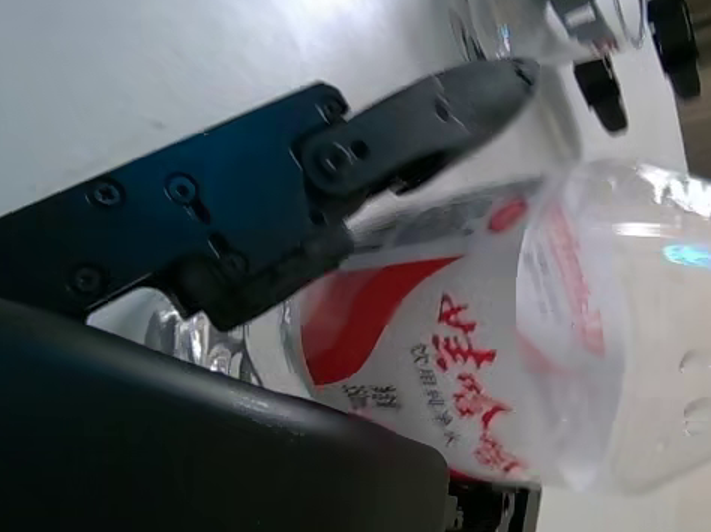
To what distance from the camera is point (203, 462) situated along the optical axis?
6.0 centimetres

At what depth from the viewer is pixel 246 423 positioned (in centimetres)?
6.3

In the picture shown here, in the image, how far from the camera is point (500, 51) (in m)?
0.310

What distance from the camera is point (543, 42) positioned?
320mm

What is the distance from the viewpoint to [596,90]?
43.5cm

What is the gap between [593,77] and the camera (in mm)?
429

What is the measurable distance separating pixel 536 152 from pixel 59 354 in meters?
0.359

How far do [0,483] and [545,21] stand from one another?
1.078 feet

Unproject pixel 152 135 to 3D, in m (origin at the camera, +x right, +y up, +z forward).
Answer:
(-0.053, 0.034, 0.163)

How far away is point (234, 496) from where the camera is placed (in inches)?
2.40

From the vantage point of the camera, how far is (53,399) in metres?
0.054

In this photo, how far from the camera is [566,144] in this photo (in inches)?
16.56

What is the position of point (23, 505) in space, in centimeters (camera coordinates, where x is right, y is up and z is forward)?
(-2.8, -2.1, 5.1)

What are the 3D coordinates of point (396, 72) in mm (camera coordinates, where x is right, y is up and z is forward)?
(18, 81, 253)
